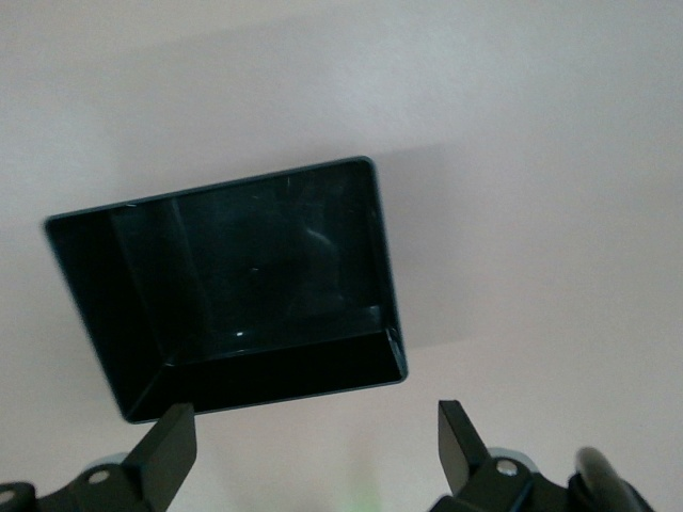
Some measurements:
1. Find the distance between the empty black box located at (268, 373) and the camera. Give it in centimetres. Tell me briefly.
The empty black box located at (268, 373) lies at roughly 49.6 centimetres from the camera.
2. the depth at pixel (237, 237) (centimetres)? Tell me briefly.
From the viewpoint of this photo, pixel (237, 237) is 49.0 centimetres away.
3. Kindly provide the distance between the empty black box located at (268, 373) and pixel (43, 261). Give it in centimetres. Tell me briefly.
As the crow flies, the empty black box located at (268, 373) to pixel (43, 261) is 31.1 centimetres.
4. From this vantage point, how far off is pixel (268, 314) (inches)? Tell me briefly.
The range from the camera to pixel (268, 314) is 20.6 inches.
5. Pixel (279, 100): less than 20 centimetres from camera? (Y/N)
N
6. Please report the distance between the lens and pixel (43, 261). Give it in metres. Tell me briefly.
Looking through the camera, pixel (43, 261) is about 0.504 metres away.
